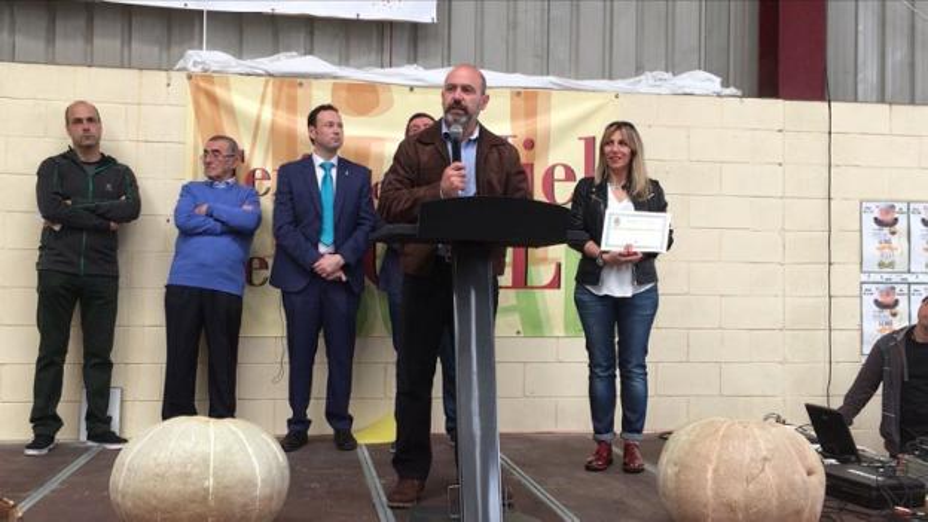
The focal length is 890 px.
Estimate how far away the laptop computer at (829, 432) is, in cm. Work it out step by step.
Edges: (806, 403), (858, 461)
Real size parallel to the image plane ≈ 35.3 cm
Apparent size = √((858 − 806)² + (461 − 403)²) = 78 px
Distance from the camera = focal length × real size / apparent size = 890 × 35.3 / 78 = 402.8 cm
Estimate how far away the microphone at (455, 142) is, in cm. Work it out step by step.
Edges: (454, 122), (457, 162)
Real size parallel to the image plane ≈ 12.4 cm
Apparent size = √((457 − 454)² + (162 − 122)²) = 40 px
Distance from the camera = focal length × real size / apparent size = 890 × 12.4 / 40 = 275.9 cm
